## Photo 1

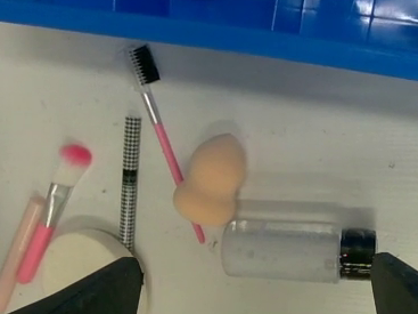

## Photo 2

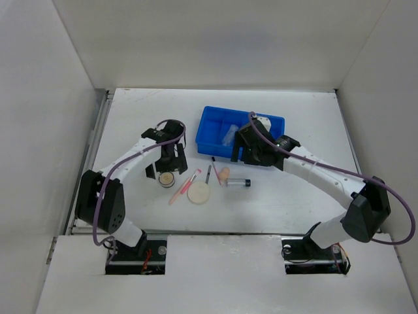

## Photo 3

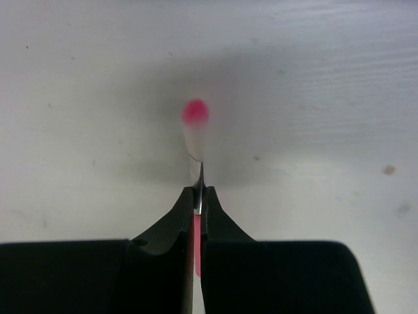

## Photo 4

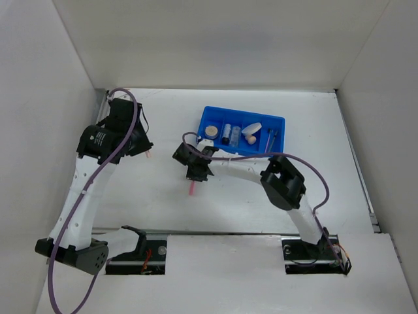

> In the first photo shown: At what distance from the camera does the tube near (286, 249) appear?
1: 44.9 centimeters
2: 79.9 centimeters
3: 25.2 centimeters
3
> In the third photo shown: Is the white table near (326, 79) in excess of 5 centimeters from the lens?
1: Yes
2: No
1
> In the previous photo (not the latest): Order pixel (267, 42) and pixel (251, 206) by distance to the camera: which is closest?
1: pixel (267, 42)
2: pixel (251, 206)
1
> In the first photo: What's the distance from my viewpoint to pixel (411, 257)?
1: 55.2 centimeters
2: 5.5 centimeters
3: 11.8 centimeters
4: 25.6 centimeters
4
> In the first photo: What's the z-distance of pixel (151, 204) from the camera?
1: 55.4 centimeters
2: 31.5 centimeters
2
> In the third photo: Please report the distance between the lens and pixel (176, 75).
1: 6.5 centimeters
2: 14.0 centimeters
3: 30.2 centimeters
2
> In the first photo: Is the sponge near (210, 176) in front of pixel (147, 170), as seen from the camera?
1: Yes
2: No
1
